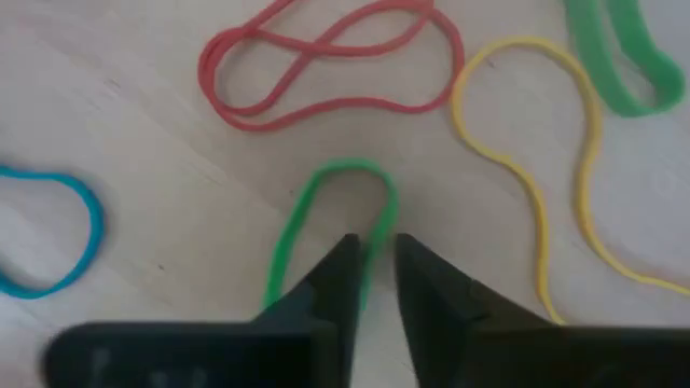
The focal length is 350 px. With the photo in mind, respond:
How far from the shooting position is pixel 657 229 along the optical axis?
10.0cm

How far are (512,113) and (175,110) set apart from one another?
8.9 cm

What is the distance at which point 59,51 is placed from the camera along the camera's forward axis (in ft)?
0.289

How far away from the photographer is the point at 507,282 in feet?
0.332

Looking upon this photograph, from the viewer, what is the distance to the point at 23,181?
0.306ft

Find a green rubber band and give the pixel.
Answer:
(331, 205)

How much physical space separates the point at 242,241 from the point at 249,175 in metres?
0.018

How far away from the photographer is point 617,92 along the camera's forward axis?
0.302 feet

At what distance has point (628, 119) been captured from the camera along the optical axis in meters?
0.094

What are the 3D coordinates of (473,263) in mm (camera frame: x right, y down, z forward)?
(37, 20, 101)

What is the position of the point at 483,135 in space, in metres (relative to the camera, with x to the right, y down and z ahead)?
(0.038, -0.016, 0.094)

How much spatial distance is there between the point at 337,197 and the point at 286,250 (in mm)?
20

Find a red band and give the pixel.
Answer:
(323, 65)

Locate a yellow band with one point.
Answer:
(571, 162)

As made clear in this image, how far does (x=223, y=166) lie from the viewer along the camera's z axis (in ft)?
0.308

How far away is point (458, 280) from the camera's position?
0.074 m
